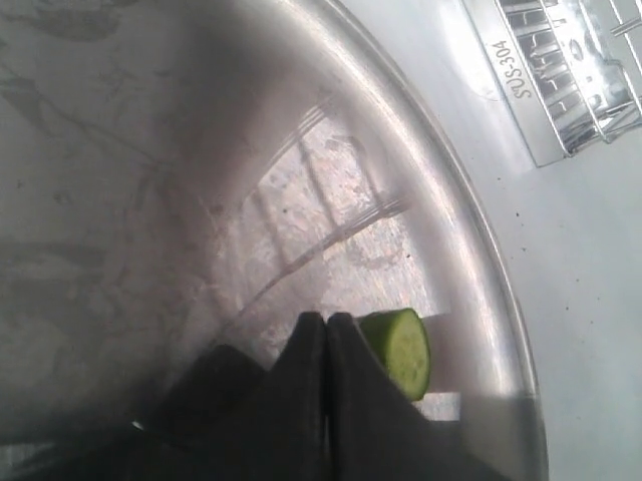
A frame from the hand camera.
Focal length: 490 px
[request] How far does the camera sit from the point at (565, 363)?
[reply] Looks like 22.6 centimetres.
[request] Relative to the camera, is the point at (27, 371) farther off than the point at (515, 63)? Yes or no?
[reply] no
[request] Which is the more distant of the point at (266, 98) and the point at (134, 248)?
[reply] That would be the point at (266, 98).
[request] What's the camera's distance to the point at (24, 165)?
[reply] It's 10.9 centimetres away.
